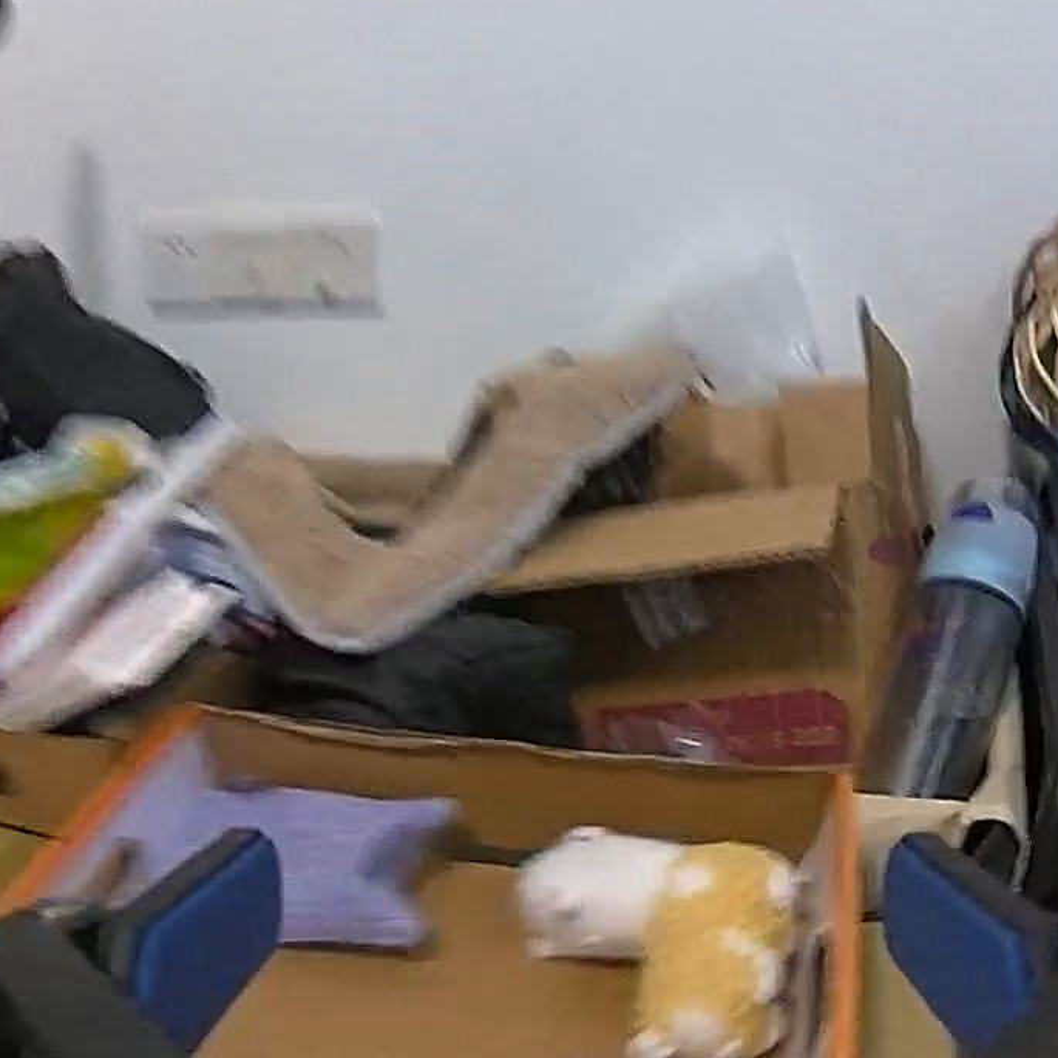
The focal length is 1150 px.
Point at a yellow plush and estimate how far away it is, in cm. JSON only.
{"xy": [722, 918], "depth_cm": 44.4}
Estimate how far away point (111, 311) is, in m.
1.11
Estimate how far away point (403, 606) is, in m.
0.62
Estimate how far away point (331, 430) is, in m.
1.12
